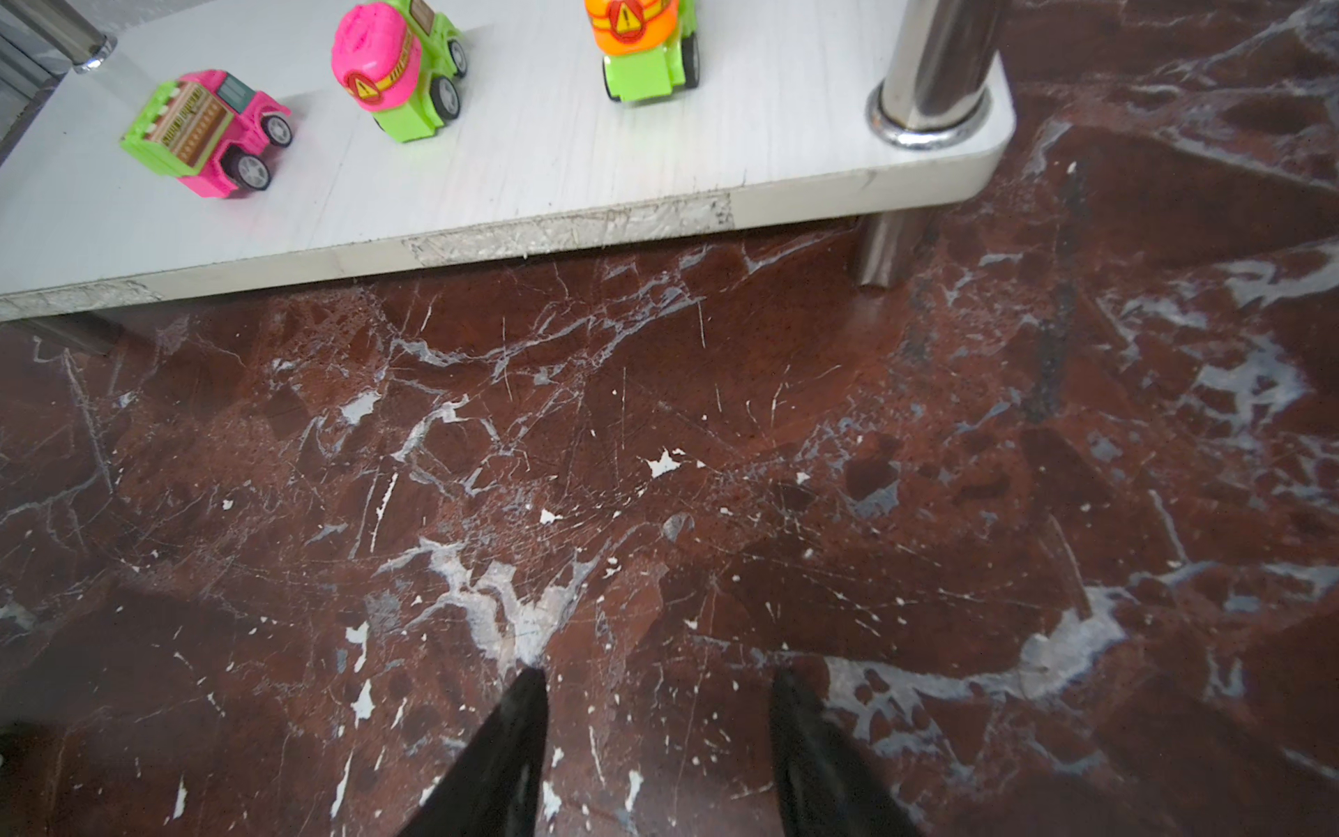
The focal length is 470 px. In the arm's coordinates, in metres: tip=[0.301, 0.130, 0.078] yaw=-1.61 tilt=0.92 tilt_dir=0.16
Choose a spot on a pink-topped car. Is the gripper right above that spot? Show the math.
Pink-topped car: pixel (202, 132)
Going straight down, the gripper lands at: (701, 674)
Offset right in the picture: about -0.168 m
Offset up in the picture: about 0.179 m
Picture right, in the arm's axes = (cos(yaw), sin(yaw)) = (cos(-1.61), sin(-1.61)) = (-0.039, -0.999)
Picture up, in the arm's axes = (-sin(yaw), cos(yaw)) = (0.999, -0.039)
Move = offset right * picture right + offset up * picture up = -0.168 * (-0.039, -0.999) + 0.179 * (0.999, -0.039) = (0.185, 0.161) m
Goal = tip + move = (0.301, 0.130) + (0.185, 0.161) = (0.486, 0.291) m
Distance to move = sqrt(0.185^2 + 0.161^2) = 0.245 m
Lined up (within 0.02 m)? 0.245 >= 0.02, so no
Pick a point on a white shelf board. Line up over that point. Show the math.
White shelf board: pixel (555, 169)
Going straight down, the gripper lands at: (701, 674)
Offset right in the picture: about -0.032 m
Offset up in the picture: about 0.147 m
Picture right, in the arm's axes = (cos(yaw), sin(yaw)) = (cos(-1.61), sin(-1.61)) = (-0.039, -0.999)
Picture up, in the arm's axes = (-sin(yaw), cos(yaw)) = (0.999, -0.039)
Move = offset right * picture right + offset up * picture up = -0.032 * (-0.039, -0.999) + 0.147 * (0.999, -0.039) = (0.148, 0.026) m
Goal = tip + move = (0.301, 0.130) + (0.148, 0.026) = (0.449, 0.156) m
Distance to move = sqrt(0.148^2 + 0.026^2) = 0.150 m
Lined up before the move (within 0.02 m)? 0.150 >= 0.02, so no
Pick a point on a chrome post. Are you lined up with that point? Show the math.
Chrome post: pixel (927, 109)
Going straight down, the gripper lands at: (701, 674)
Offset right in the picture: about 0.079 m
Offset up in the picture: about 0.127 m
Picture right, in the arm's axes = (cos(yaw), sin(yaw)) = (cos(-1.61), sin(-1.61)) = (-0.039, -0.999)
Picture up, in the arm's axes = (-sin(yaw), cos(yaw)) = (0.999, -0.039)
Move = offset right * picture right + offset up * picture up = 0.079 * (-0.039, -0.999) + 0.127 * (0.999, -0.039) = (0.124, -0.084) m
Goal = tip + move = (0.301, 0.130) + (0.124, -0.084) = (0.425, 0.046) m
Distance to move = sqrt(0.124^2 + (-0.084)^2) = 0.150 m
Lined up (within 0.02 m)? 0.150 >= 0.02, so no
